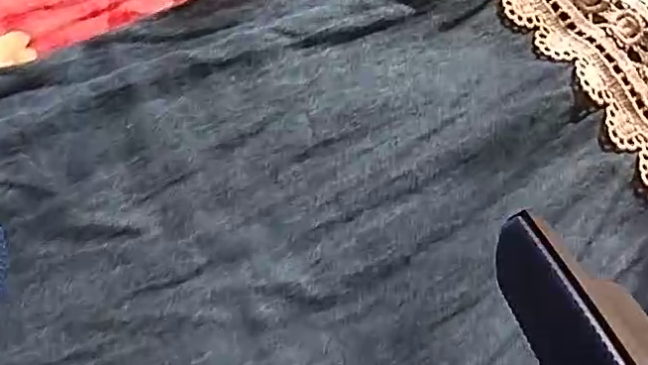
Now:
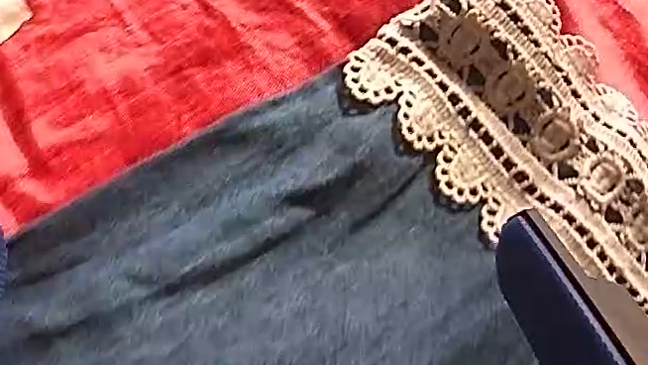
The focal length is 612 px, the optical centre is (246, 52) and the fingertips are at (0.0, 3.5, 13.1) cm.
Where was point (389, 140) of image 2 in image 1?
out of view
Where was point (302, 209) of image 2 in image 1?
[406, 6]
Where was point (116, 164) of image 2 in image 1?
out of view
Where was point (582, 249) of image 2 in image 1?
[610, 71]
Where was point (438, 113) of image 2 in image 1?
out of view
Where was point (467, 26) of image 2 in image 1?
out of view
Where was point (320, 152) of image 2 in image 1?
out of view
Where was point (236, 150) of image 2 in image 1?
out of view
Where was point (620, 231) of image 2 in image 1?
[639, 68]
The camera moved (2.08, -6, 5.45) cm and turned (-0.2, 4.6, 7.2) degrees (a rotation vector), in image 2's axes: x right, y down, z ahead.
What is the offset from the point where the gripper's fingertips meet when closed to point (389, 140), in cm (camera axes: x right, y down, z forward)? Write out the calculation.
In image 1: out of view, so can't triangulate
Estimated depth: about 15.5 cm
Right of the camera = (x - centre x) * depth / focal length = (389 - 246) * 15.5 / 612 = 3.6 cm
Down from the camera = (y - centre y) * depth / focal length = (140 - 52) * 15.5 / 612 = 2.2 cm
Offset = (right, down, depth) - fingertips = (3.6, 2.2, 15.5) - (0.0, 3.5, 13.1) = (3.6, -1.3, 2.4) cm
Is that point where the fingertips would close? no
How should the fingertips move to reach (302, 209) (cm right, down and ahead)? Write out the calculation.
In image 1: (406, 6)
Lens distortion: small
Without the rotation = (406, 6) rotated by (0.2, -4.6, -7.2) degrees = (348, -12)
Parallax in y = -12 - 209 = -221 px
Pixels from centre = -12 - 52 = -64 px
Depth = (focal length * move down - pixels from centre * move ahead) / parallax = (612 * (-6) - (-64) * 5.45) / (-221) = (-3672 - (-348.8)) / (-221) = -3323.2 / (-221) = 15.0 cm
Right of the camera: about 1.4 cm
Down from the camera: about 4.0 cm
Offset = (right, down, depth) - fingertips = (1.4, 4.0, 15.0) - (0.0, 3.5, 13.1) = (1.4, 0.5, 1.9) cm
Is that point where the fingertips would close? no
